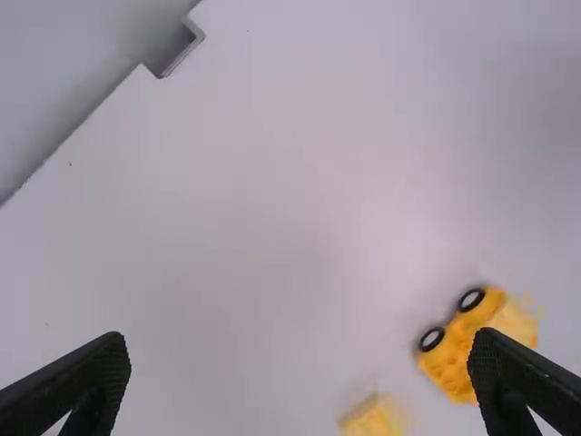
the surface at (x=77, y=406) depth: 8 cm.
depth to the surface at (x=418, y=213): 33 cm.
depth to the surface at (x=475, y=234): 32 cm.
